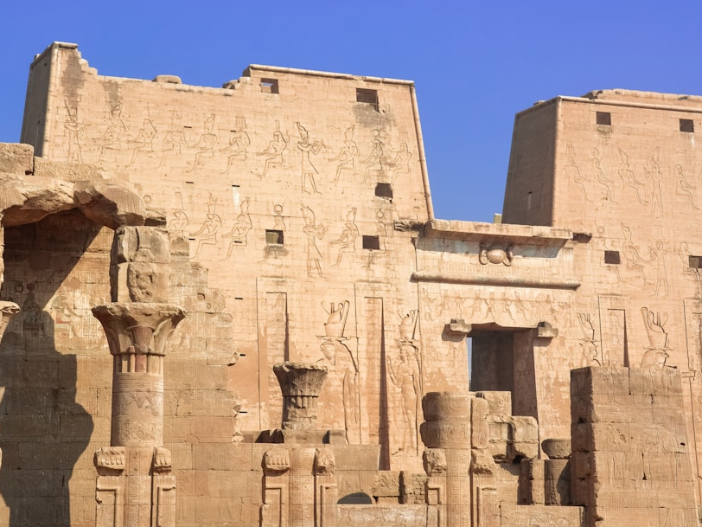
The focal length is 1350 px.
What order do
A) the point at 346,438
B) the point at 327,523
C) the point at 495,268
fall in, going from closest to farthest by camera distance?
1. the point at 327,523
2. the point at 346,438
3. the point at 495,268

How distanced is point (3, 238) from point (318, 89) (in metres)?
12.7

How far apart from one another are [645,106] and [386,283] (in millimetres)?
8527

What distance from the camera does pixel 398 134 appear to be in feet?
103

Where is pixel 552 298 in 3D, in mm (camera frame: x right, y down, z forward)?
(4728, 810, 31741)

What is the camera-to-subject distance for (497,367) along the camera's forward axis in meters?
33.1

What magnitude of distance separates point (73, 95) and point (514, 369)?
12.0 m

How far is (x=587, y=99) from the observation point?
109ft

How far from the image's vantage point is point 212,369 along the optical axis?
65.5 ft

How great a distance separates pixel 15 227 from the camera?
65.4 ft

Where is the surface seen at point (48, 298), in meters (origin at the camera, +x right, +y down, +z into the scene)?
(-4.47, 0.52, 19.98)

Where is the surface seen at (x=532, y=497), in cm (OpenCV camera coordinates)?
(279, 360, 2089)

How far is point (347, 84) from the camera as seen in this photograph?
102 feet

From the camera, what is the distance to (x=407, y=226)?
3078 centimetres

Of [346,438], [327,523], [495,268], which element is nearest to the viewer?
[327,523]

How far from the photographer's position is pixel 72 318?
65.7ft

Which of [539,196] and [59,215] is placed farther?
[539,196]

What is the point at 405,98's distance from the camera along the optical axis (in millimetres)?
31666

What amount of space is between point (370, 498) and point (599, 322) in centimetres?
1309

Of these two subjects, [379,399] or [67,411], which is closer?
[67,411]

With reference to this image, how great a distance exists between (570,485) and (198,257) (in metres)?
12.1

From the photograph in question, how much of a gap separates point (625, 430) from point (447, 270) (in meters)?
12.7

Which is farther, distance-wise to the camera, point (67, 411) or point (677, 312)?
point (677, 312)
